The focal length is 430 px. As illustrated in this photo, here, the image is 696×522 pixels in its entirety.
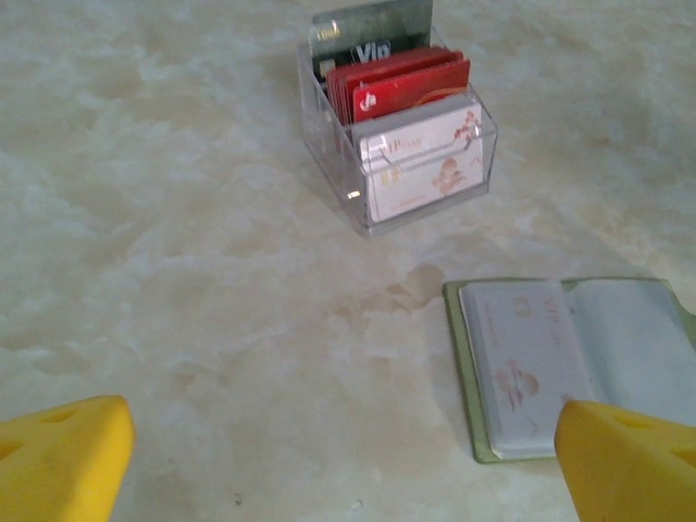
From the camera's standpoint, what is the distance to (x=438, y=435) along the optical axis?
0.23 m

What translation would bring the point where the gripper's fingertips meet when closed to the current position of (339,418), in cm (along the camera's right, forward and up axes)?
(-0.1, 13.4, -4.7)

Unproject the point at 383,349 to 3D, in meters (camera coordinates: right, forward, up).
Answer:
(0.025, 0.248, -0.049)

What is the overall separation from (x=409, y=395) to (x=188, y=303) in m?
0.14

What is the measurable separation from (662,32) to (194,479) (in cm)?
58.0

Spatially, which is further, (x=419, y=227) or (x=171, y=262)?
(x=419, y=227)

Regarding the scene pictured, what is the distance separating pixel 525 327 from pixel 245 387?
16.4 centimetres

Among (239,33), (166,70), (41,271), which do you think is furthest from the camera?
(239,33)

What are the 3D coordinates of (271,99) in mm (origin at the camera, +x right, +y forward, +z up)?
(-55, 336, 130)

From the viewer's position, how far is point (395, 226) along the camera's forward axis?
0.29 metres

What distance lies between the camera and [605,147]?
1.139 ft

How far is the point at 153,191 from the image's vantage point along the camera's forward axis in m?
0.28

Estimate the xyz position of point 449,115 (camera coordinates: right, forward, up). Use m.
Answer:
(0.069, 0.268, 0.094)

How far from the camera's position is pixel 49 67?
0.33 metres

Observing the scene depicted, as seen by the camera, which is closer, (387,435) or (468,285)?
(387,435)

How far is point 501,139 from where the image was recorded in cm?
33.9

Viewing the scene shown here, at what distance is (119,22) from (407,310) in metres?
0.34

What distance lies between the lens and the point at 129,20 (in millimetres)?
366

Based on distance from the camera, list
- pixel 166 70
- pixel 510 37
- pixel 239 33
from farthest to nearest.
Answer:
1. pixel 510 37
2. pixel 239 33
3. pixel 166 70

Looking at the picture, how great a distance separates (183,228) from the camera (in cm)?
27.3

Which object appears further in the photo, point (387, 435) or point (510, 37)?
point (510, 37)

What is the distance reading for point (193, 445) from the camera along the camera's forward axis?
8.44 inches

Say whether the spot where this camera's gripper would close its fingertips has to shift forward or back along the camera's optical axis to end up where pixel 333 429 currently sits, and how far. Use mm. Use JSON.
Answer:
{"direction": "forward", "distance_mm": 131}

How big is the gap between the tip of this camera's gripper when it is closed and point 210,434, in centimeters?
15.0

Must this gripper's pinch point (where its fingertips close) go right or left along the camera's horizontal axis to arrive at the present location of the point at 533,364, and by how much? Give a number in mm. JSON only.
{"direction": "right", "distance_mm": 107}

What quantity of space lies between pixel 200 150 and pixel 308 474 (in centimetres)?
22.4

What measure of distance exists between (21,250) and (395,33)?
273 mm
